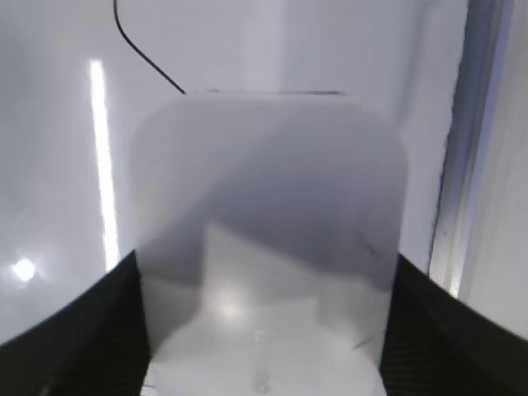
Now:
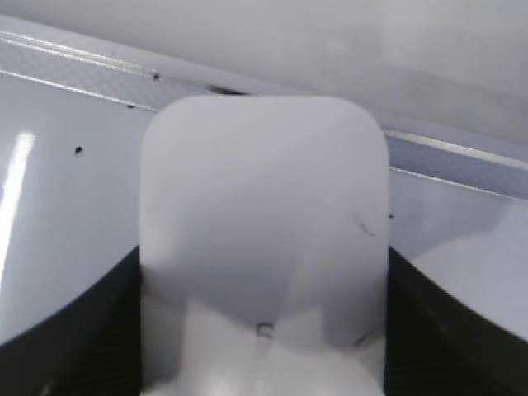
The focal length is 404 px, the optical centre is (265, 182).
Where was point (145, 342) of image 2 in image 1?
moved
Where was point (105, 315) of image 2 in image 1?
on the gripper
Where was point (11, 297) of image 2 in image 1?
out of view
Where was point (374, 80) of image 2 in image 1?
out of view
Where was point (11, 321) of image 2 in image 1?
out of view
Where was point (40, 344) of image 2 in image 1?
on the gripper
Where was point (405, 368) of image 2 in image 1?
on the gripper
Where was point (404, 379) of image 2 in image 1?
on the gripper
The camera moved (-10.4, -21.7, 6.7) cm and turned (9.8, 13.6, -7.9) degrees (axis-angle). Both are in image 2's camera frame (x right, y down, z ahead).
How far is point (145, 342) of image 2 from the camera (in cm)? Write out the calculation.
Match in image 1: it moved, so can't triangulate
Depth ≈ 9.9 cm
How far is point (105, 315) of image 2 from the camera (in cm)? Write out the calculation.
Match in image 1: it moves with the camera, so can't triangulate
Depth ≈ 7.9 cm
